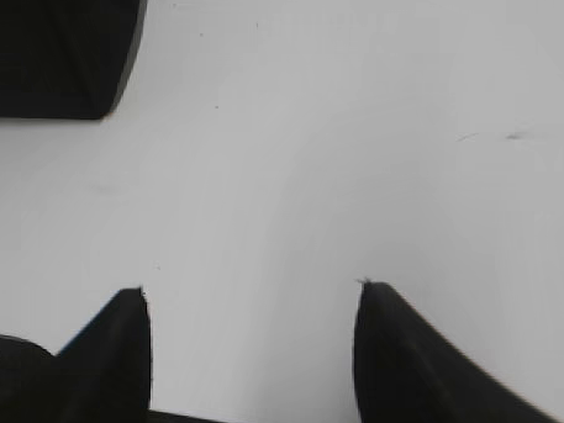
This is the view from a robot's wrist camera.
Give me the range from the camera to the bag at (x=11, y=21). 29.5cm
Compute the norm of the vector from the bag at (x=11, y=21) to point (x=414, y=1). 23.9cm
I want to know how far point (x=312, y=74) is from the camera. 36.9cm
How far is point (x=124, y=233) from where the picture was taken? 33.1cm
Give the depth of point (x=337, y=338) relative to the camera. 31.1cm
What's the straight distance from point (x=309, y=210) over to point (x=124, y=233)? 10.3cm
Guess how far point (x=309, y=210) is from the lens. 33.6cm
